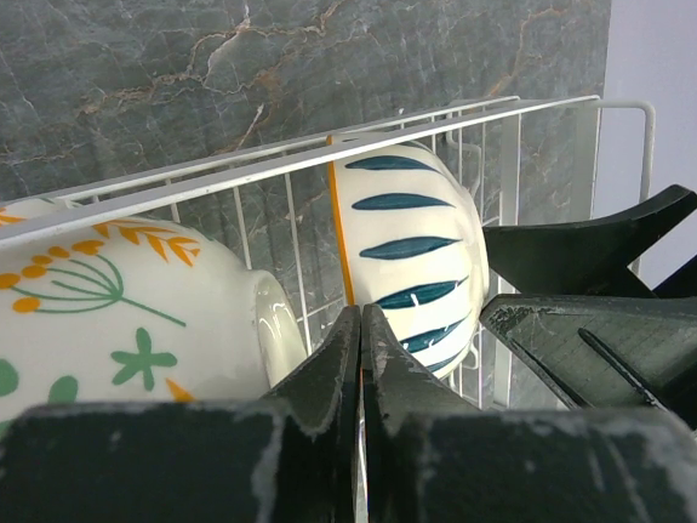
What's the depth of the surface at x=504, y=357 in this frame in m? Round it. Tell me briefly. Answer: Its depth is about 0.39 metres.
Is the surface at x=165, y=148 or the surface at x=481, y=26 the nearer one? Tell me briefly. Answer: It's the surface at x=165, y=148.
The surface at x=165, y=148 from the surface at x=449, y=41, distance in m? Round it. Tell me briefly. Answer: 0.22 metres
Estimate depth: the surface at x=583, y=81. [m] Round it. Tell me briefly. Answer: It's 0.50 metres away.
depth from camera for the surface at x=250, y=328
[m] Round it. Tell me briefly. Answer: Somewhere near 0.12 metres.
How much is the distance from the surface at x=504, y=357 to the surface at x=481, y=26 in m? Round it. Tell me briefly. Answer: It comes to 0.27 metres.
